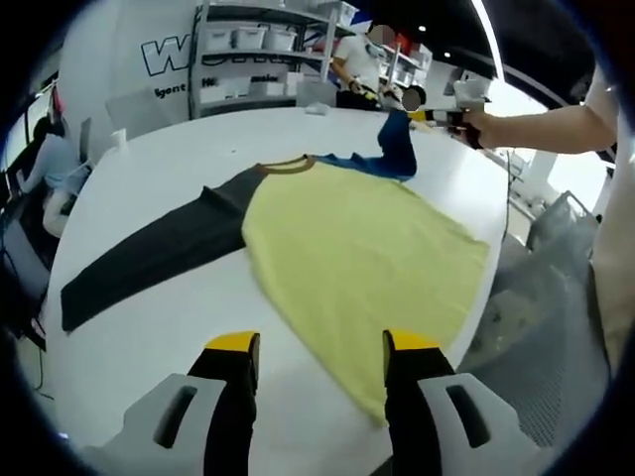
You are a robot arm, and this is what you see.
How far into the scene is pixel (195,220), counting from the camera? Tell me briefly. Pixel (195,220) sits about 261 mm away.
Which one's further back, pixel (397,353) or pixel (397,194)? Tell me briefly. It's pixel (397,194).
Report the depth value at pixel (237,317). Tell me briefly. Maybe 178 mm.
